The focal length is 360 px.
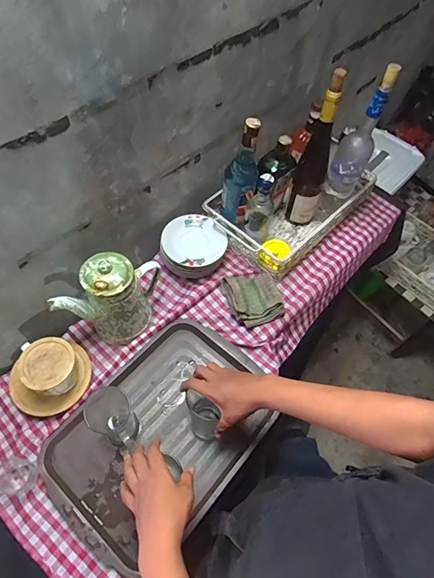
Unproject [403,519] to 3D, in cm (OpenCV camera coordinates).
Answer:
(13.6, 16.9, 26.1)

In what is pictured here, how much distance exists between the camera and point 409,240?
4.697 ft

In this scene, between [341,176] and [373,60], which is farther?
[373,60]

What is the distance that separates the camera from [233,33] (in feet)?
2.15

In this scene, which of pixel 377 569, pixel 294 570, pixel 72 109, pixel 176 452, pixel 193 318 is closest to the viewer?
pixel 377 569

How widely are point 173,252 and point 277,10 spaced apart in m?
0.51

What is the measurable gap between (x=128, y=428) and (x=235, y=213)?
0.53 metres

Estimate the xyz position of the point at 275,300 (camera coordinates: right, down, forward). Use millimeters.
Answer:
(130, 28, 797)

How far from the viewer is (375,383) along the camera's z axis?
158.7 cm

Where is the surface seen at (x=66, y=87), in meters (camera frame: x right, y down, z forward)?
(-0.204, -0.272, 0.487)

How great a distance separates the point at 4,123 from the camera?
0.46 metres

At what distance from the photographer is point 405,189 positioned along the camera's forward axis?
64.29 inches

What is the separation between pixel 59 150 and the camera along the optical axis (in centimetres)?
53.6

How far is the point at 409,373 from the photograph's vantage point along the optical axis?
1.62m

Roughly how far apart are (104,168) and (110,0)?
231mm

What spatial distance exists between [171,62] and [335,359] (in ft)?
4.46

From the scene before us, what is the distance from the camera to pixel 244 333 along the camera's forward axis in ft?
2.62

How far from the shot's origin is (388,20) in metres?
1.11

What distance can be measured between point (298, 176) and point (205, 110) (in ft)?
0.98

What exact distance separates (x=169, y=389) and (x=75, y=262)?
0.33 meters

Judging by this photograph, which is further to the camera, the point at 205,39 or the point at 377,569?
the point at 205,39

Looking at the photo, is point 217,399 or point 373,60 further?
point 373,60

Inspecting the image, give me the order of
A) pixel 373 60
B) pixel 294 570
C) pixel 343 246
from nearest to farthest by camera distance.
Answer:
pixel 294 570
pixel 343 246
pixel 373 60
